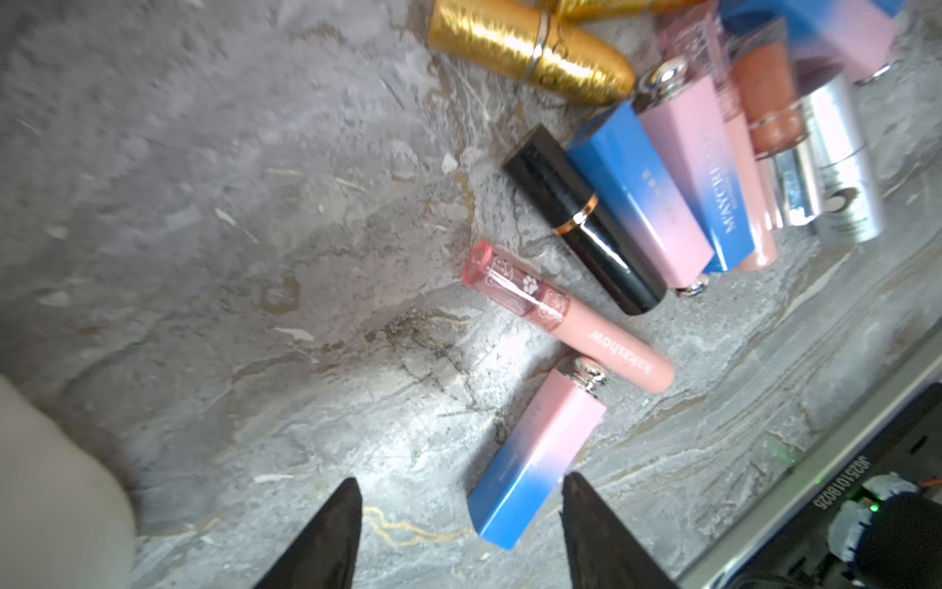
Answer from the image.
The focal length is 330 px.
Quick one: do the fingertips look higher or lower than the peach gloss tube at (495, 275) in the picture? lower
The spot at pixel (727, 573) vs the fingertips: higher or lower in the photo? lower
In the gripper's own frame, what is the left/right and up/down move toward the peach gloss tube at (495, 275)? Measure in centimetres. right: 1.2cm and up: 4.3cm
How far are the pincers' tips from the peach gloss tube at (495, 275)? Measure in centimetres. 6.4cm
